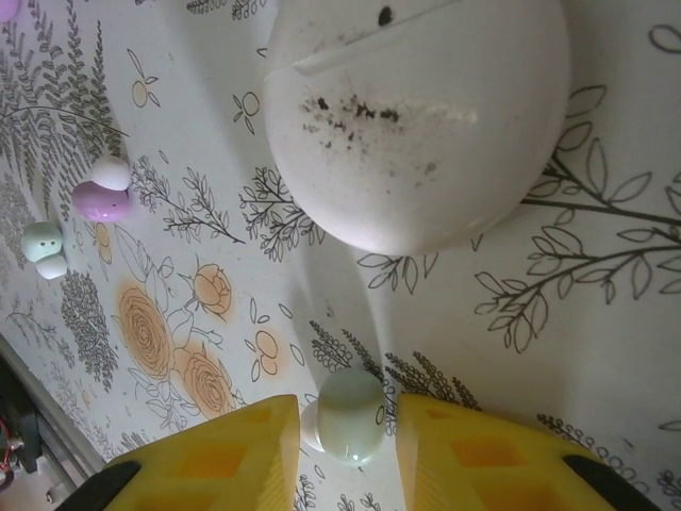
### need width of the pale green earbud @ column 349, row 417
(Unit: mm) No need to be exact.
about 17 mm

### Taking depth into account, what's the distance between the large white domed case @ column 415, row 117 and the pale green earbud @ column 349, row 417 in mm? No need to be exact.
about 63 mm

